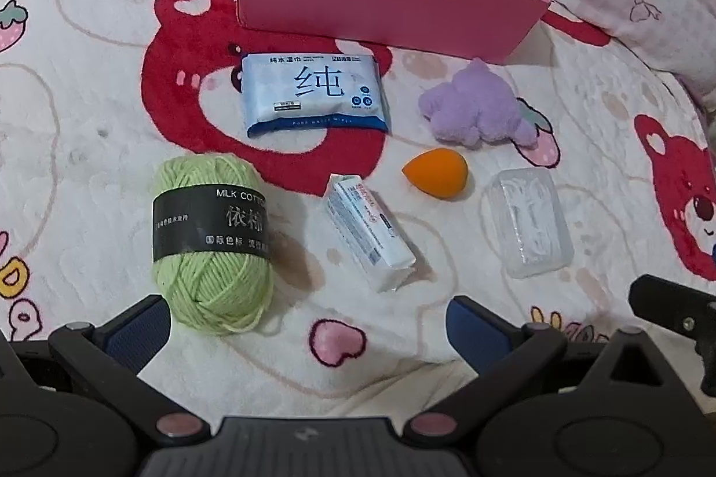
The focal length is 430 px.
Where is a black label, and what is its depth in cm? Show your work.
Location: (207, 216)
Endpoints: (153, 223), (266, 220)
Span in pixels = √((266 - 153)² + (223 - 220)²) = 113 px
Real span ≈ 7.2 cm
Distance from the camera = focal length × real span / span in pixels = 430 × 7.2 / 113 = 27.4 cm
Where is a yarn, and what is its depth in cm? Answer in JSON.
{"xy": [213, 292], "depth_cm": 24.5}
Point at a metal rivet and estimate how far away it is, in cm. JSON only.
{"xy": [429, 425], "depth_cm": 6.1}
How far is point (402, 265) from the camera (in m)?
0.291
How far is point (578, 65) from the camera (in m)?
0.445
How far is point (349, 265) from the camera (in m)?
0.322
